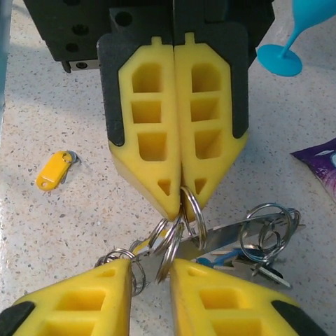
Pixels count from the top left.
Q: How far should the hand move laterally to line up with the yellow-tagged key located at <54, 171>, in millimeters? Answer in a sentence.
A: The lateral offset of the yellow-tagged key located at <54, 171> from the gripper fingertips is 97 mm left.
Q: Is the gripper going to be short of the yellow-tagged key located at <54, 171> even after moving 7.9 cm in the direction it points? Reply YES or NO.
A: YES.
